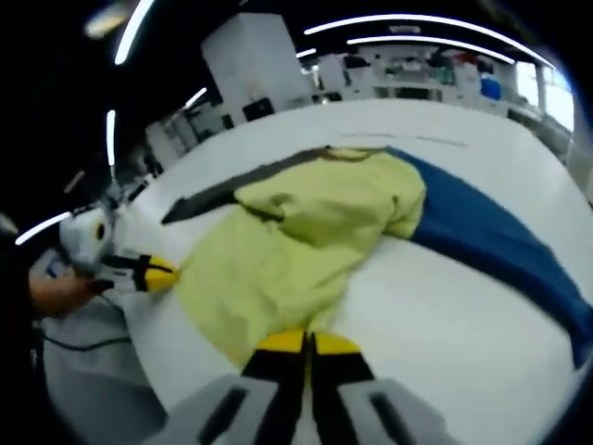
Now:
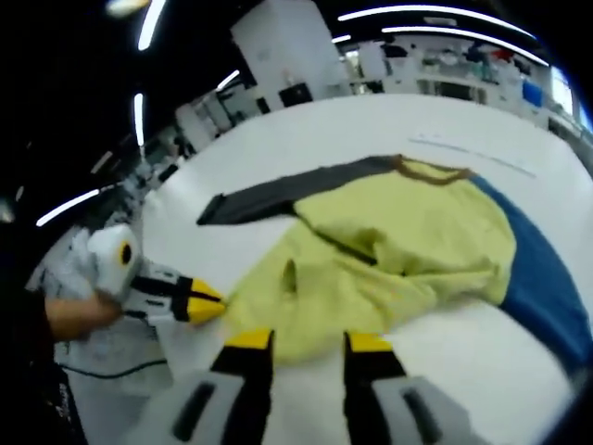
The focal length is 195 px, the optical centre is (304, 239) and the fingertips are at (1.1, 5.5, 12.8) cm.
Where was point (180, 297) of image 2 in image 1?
[140, 269]
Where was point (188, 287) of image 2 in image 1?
[147, 262]
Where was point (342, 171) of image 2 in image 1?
[278, 165]
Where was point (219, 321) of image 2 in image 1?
[172, 290]
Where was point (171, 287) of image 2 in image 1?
[134, 262]
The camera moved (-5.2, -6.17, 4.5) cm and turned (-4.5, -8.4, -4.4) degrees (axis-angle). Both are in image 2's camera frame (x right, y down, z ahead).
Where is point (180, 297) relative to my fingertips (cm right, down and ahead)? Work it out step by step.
In image 1: (140, 269)
Lens distortion: too large to triangulate
Depth ≈ 18.4 cm
Right of the camera ≈ -14.3 cm
Down from the camera ≈ 6.7 cm
From the fingertips = (right, down, depth) - fingertips = (-14.3, 6.7, 18.4) - (1.1, 5.5, 12.8) = (-15.4, 1.2, 5.6) cm
Between the fingers? no
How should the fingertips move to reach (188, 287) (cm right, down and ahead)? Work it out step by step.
In image 1: (147, 262)
Lens distortion: too large to triangulate
Depth ≈ 19.6 cm
Right of the camera ≈ -13.7 cm
Down from the camera ≈ 5.7 cm
From the fingertips = (right, down, depth) - fingertips = (-13.7, 5.7, 19.6) - (1.1, 5.5, 12.8) = (-14.8, 0.2, 6.8) cm
Between the fingers? no
